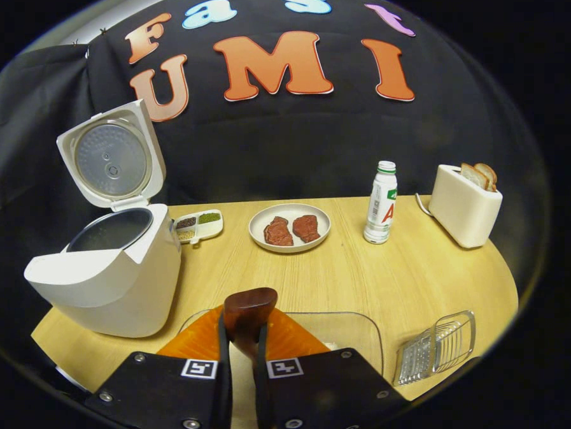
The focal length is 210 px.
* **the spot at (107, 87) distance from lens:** 467 millimetres
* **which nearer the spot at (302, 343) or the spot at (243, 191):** the spot at (302, 343)
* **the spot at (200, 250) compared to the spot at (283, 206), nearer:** the spot at (200, 250)
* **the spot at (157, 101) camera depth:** 548 millimetres
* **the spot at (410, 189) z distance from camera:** 666 millimetres
